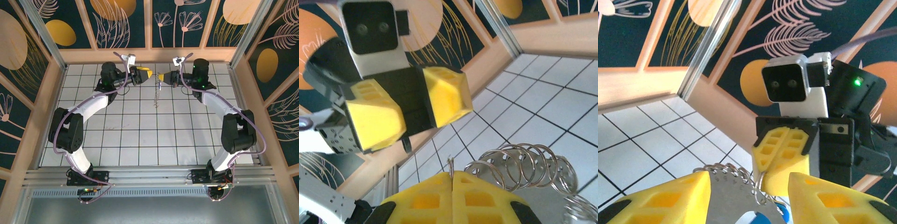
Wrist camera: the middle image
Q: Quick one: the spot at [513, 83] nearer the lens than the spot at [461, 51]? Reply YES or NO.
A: YES
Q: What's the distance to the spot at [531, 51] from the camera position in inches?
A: 27.7
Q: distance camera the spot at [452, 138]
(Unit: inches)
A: 26.0
